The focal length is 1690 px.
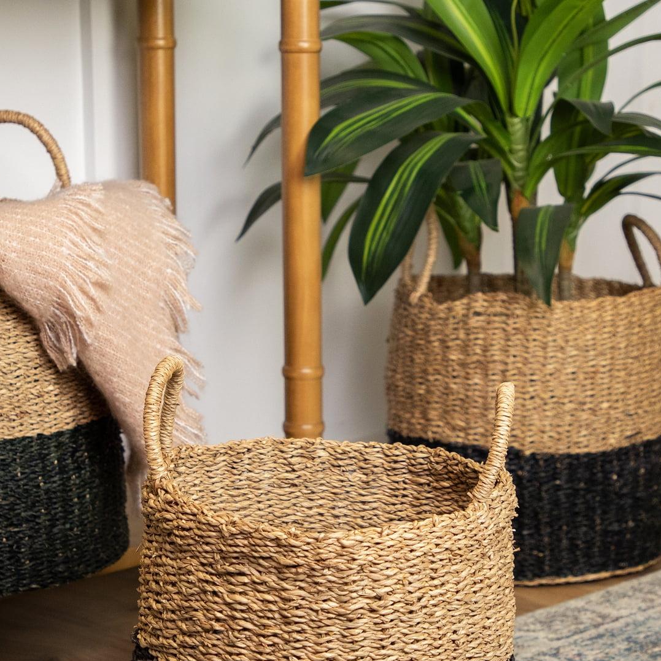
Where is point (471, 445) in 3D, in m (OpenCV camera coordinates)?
(0.16, 0.13, 1.97)

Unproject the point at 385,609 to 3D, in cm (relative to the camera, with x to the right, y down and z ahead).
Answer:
(4, 20, 123)

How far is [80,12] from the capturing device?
206 cm

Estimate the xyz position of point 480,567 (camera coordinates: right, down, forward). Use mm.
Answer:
(113, 179, 1289)

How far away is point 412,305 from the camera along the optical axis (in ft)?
6.56

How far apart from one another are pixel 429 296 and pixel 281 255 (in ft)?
1.27

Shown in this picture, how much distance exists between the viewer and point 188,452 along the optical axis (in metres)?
1.49

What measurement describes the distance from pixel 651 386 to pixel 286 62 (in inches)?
23.3

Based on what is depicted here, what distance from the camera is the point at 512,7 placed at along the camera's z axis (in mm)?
2028

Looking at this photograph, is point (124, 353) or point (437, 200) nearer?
point (124, 353)

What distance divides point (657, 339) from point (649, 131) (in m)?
0.27

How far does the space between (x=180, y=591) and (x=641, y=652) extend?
66cm

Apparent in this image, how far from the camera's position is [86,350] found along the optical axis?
62.8 inches

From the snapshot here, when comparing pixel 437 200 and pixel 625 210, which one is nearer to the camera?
pixel 437 200

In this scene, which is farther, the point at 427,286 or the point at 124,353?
the point at 427,286

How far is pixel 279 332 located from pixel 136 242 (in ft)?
2.27

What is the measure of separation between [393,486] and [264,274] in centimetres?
82

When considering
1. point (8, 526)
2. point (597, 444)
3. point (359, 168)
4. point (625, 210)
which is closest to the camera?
point (8, 526)

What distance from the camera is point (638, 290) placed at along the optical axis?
207cm

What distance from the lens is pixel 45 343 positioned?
159 centimetres

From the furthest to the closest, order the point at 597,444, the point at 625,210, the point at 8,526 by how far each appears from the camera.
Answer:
the point at 625,210
the point at 597,444
the point at 8,526

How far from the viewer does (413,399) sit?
79.3 inches

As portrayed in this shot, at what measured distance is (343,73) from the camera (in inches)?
79.0
